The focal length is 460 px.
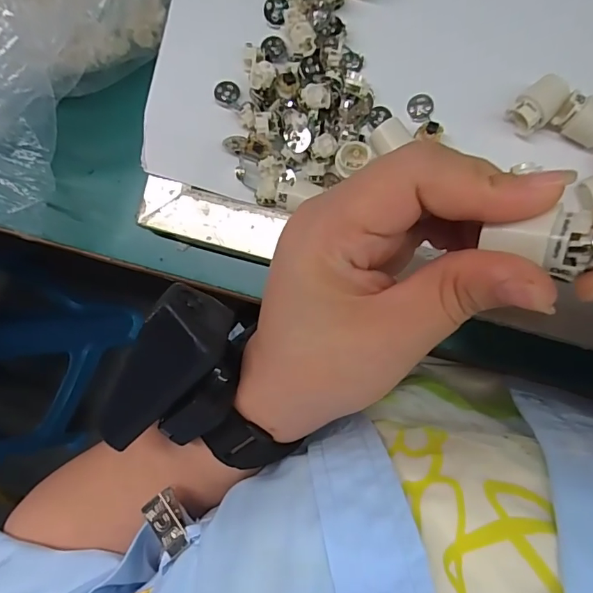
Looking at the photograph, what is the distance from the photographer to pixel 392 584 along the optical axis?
0.426 feet

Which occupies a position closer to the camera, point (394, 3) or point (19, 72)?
point (19, 72)

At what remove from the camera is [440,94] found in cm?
41.4

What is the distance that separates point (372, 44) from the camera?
42.1 centimetres

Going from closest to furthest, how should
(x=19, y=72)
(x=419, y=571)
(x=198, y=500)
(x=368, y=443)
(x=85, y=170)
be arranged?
1. (x=419, y=571)
2. (x=368, y=443)
3. (x=198, y=500)
4. (x=19, y=72)
5. (x=85, y=170)

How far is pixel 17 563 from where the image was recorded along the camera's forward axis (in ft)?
0.693

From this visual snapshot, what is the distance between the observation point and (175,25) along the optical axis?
0.929 feet

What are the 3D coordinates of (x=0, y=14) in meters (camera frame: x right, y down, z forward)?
(-0.148, -0.139, 0.237)

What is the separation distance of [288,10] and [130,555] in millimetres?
303

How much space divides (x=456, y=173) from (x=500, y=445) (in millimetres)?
115

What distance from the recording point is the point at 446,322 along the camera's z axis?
0.143m

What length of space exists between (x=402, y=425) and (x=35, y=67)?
260 millimetres

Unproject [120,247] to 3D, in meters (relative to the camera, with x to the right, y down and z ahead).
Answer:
(-0.131, -0.035, 0.341)

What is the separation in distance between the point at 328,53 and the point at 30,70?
0.534 feet

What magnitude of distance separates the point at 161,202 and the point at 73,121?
87mm

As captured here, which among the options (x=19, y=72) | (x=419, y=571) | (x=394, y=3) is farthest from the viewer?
(x=394, y=3)

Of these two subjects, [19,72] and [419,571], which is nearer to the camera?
[419,571]

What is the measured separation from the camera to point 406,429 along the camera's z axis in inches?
7.65

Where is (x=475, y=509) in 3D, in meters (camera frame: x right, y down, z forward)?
(0.060, 0.072, 0.151)

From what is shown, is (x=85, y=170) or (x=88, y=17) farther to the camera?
(x=85, y=170)

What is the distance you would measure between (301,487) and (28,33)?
260 millimetres

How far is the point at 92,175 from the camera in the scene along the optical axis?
0.322 m

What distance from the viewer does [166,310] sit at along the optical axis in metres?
0.158
